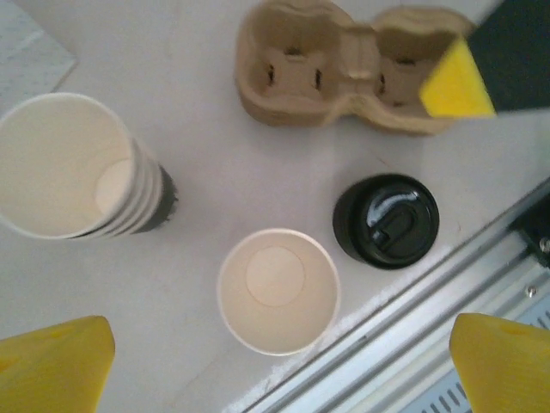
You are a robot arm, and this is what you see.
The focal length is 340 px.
Treating the image as a 2D array with row 0 at the bottom, is the brown two-cup carrier in a lower-numbered row than the takeout coffee?
=> No
In a mirror-image copy of the picture, is the takeout coffee farther left than the flat black lid?
=> No
Which way should the wrist shift in the image, right or left, to go from hovering above the takeout coffee to hovering above the flat black lid?
=> Right
Which side of the brown two-cup carrier do I put my fingers on to slide it closer to the gripper, left or right, in the camera view?
=> Right
With y measured downward from the top of the image, whose center has the lower y number, the takeout coffee or the flat black lid?
=> The flat black lid
